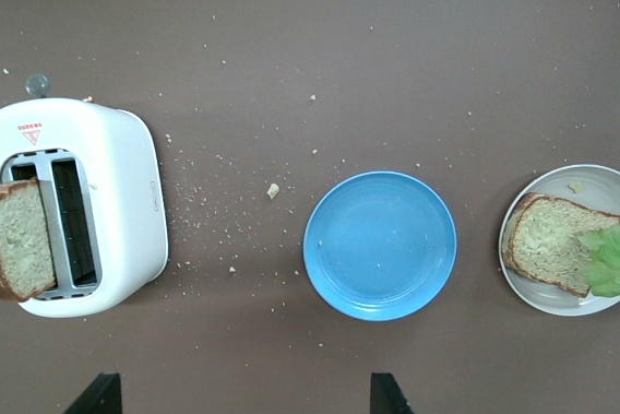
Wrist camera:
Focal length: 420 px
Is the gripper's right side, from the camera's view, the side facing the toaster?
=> no
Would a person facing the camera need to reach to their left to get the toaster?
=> no
